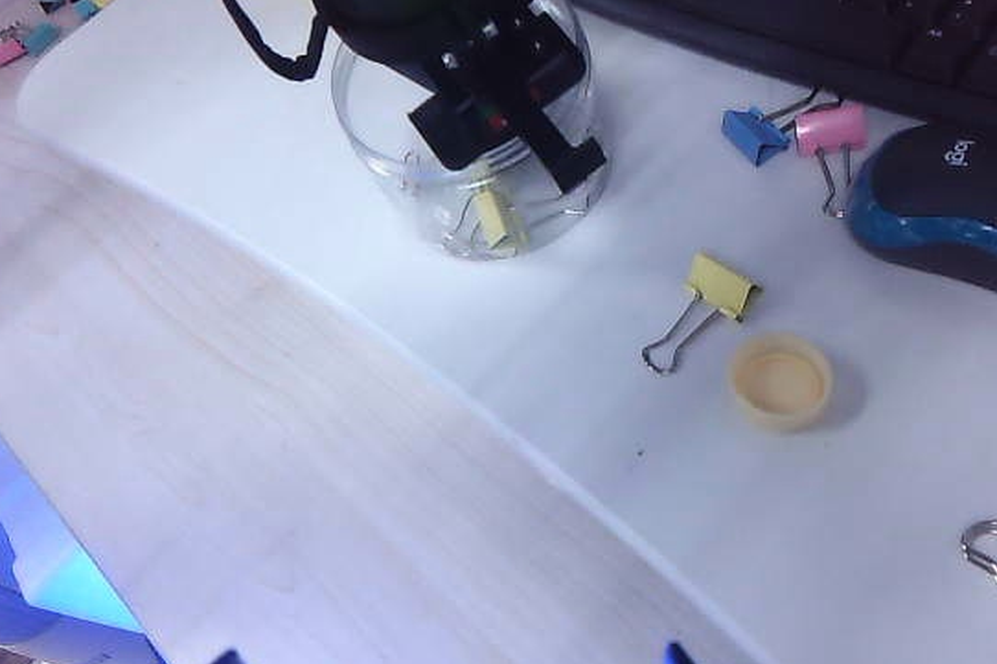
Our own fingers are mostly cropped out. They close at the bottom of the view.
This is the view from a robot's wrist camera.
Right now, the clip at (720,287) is 23.2 centimeters from the gripper tips.
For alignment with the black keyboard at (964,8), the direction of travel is right.
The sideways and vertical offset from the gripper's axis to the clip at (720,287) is 7.1 centimeters right and 6.6 centimeters down.
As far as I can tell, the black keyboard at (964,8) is 33.0 centimeters from the camera.
